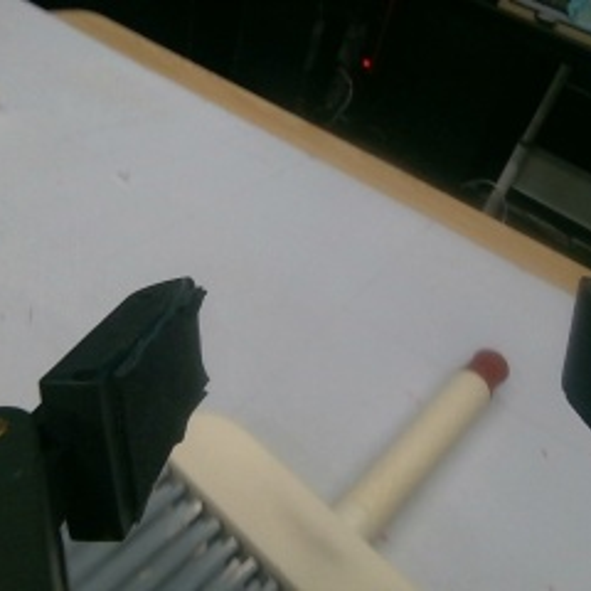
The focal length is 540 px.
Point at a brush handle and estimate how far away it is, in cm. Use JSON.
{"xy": [370, 506], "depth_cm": 22.7}
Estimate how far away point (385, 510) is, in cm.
22.8
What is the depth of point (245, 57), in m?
1.68
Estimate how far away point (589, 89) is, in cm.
144.1
